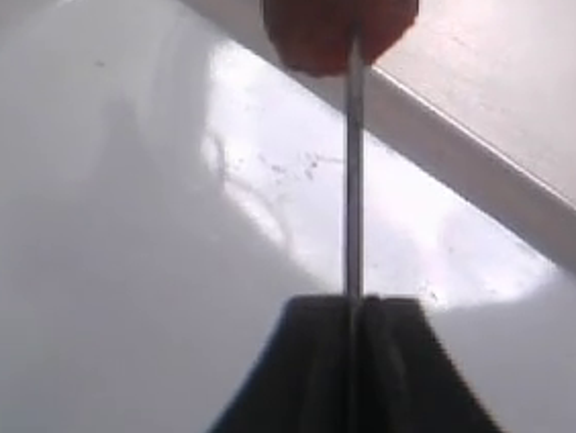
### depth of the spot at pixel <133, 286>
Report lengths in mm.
Approximately 248mm.

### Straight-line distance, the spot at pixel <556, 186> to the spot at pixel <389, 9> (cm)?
Approximately 22.3cm.

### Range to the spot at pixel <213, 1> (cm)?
Approximately 31.8cm.

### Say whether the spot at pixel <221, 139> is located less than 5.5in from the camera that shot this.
No.

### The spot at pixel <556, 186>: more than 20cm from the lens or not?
Yes.

